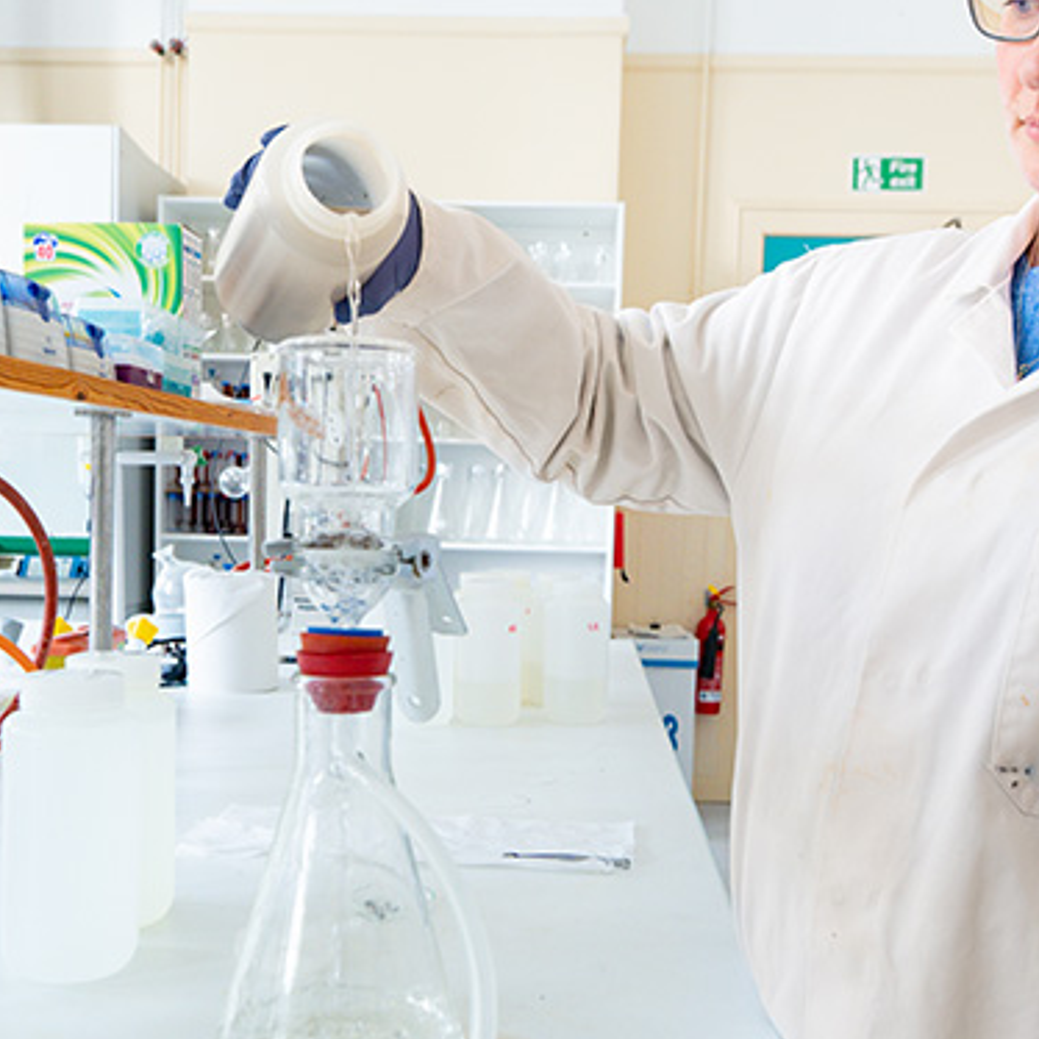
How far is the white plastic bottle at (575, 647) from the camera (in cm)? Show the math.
Endpoints: (574, 573), (577, 723)
Actual size ≈ 22.3 cm
Apparent size = √((577 − 574)² + (723 − 573)²) = 150 px
Focal length ≈ 1270 px
Distance = focal length × actual size ÷ apparent size = 1270 × 22.3 ÷ 150 = 188.8 cm
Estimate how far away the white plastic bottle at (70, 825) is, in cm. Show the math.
Endpoints: (70, 668), (70, 985)
Actual size ≈ 21.9 cm
Apparent size = 985 − 668 = 317 px
Distance = focal length × actual size ÷ apparent size = 1270 × 21.9 ÷ 317 = 87.7 cm
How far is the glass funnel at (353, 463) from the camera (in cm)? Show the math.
Endpoints: (329, 333), (355, 626)
Actual size ≈ 24.2 cm
Apparent size = √((355 − 329)² + (626 − 333)²) = 294 px
Distance = focal length × actual size ÷ apparent size = 1270 × 24.2 ÷ 294 = 104.5 cm
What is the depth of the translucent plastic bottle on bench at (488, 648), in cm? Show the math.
Endpoints: (492, 572), (481, 725)
Actual size ≈ 22.2 cm
Apparent size = √((492 − 481)² + (725 − 572)²) = 153 px
Distance = focal length × actual size ÷ apparent size = 1270 × 22.2 ÷ 153 = 184.3 cm
